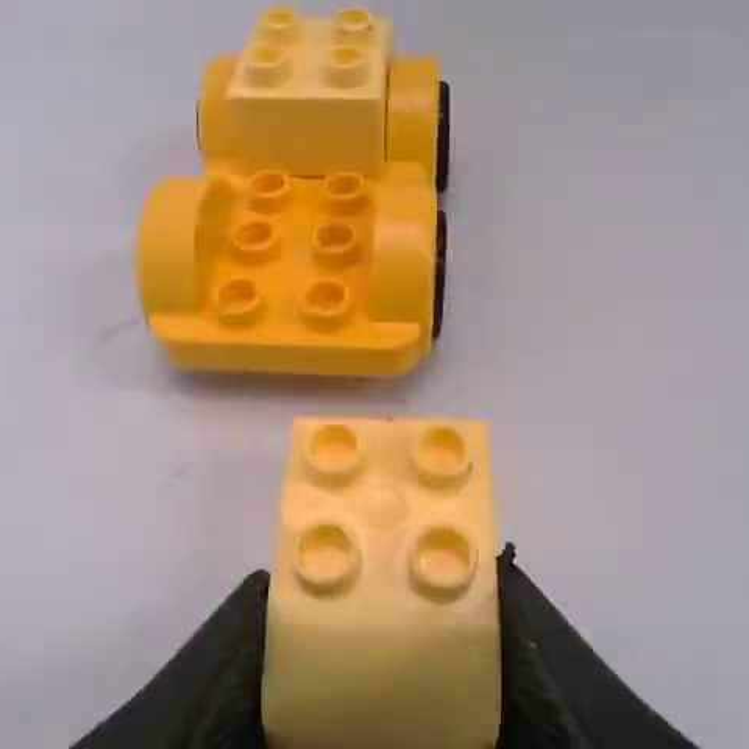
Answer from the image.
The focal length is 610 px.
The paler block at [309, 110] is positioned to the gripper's left.
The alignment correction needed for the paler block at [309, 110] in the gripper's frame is 0.6 inches left and 2.7 inches up.
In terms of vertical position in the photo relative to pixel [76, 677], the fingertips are further up.
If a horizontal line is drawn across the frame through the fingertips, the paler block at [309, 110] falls above it.
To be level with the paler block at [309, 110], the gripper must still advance 2.7 inches.
